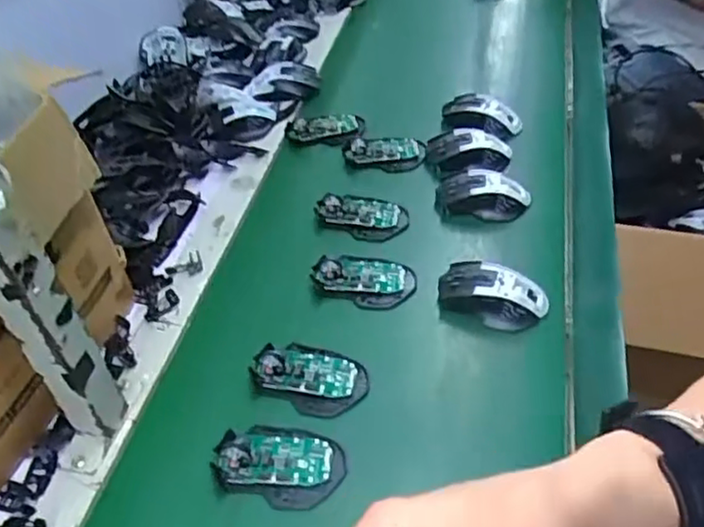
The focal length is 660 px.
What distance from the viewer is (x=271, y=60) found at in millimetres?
1098

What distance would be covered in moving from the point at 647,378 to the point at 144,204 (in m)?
0.743

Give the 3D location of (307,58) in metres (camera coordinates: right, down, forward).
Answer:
(-0.075, -0.345, 1.107)

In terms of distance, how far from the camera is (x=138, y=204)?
2.806 ft

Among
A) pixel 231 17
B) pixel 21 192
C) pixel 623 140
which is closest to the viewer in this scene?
pixel 21 192

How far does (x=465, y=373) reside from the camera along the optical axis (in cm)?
69.8

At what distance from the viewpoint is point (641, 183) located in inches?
41.66

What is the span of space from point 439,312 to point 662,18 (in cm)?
93.2

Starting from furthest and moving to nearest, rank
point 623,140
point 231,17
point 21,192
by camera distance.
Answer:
point 231,17, point 623,140, point 21,192

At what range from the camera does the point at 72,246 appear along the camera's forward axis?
624 mm

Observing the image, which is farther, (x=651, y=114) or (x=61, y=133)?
(x=651, y=114)

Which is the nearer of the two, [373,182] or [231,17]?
[373,182]

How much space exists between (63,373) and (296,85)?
635 mm

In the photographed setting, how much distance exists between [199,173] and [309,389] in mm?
407

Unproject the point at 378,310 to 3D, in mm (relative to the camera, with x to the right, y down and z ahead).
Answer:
(30, 52, 723)

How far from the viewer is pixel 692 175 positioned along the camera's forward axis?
3.620ft

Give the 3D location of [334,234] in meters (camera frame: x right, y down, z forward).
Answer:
(-0.021, -0.036, 0.816)

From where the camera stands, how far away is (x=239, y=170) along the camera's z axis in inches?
36.04

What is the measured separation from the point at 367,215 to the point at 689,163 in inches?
24.68

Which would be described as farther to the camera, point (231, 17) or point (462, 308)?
point (231, 17)

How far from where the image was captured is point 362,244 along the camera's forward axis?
0.796 metres

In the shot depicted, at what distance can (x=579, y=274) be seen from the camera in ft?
2.367

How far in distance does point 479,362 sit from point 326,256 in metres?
0.207
